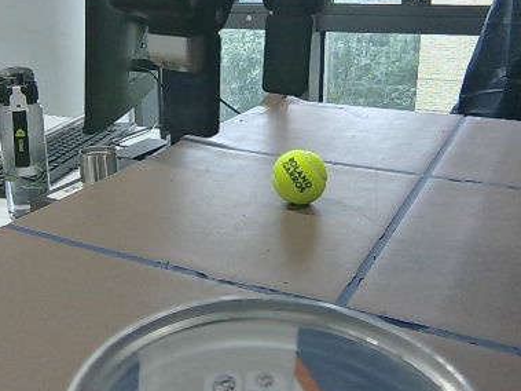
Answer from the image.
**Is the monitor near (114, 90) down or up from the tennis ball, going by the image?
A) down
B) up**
B

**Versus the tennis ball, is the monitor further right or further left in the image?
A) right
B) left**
B

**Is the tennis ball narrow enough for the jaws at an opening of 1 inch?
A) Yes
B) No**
B

